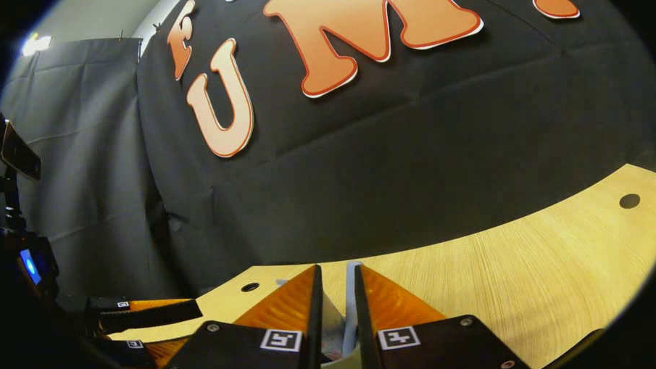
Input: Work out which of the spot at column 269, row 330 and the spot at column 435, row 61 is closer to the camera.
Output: spot at column 269, row 330
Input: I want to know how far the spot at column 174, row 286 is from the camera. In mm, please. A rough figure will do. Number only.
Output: 810
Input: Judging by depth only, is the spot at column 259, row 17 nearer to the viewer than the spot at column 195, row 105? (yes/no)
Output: yes
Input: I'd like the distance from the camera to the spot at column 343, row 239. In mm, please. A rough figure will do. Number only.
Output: 526
